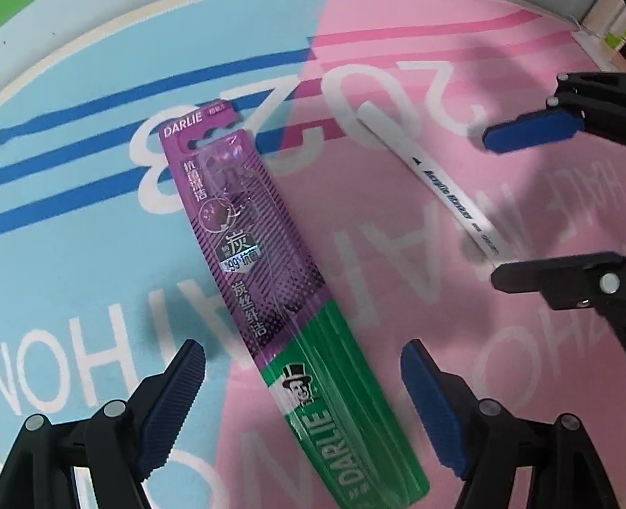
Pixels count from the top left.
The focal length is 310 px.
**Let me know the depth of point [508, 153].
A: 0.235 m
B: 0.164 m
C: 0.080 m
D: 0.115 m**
B

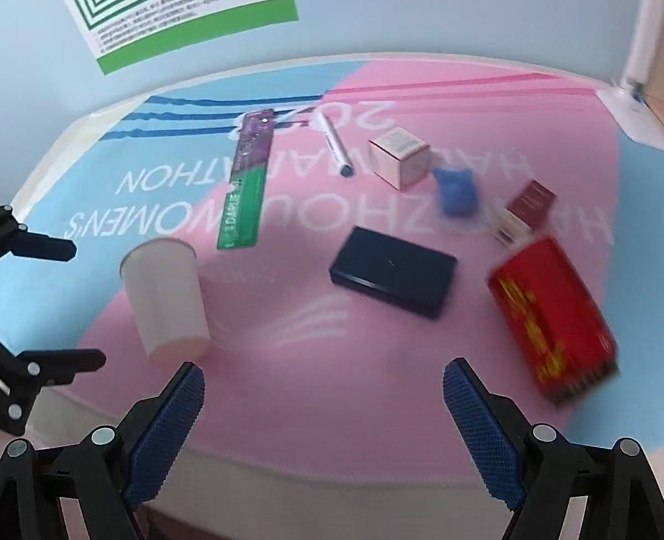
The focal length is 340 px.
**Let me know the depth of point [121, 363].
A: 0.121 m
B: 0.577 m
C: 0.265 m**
C

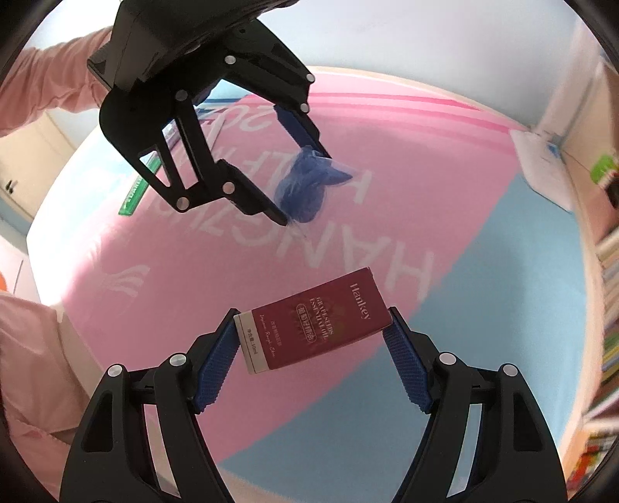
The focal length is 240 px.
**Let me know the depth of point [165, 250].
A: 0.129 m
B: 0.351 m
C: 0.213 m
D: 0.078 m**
C

